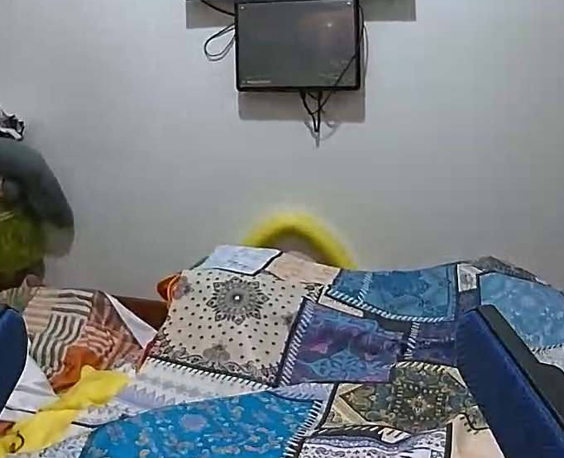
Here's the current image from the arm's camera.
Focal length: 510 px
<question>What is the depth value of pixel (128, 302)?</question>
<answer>1244 mm or so.</answer>
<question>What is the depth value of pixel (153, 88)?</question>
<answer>1711 mm or so.</answer>
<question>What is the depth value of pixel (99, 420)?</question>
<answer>644 mm or so.</answer>
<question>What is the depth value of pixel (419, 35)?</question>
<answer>1504 mm or so.</answer>
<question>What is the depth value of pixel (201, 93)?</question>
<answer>1684 mm or so.</answer>
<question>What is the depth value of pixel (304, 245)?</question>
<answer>1731 mm or so.</answer>
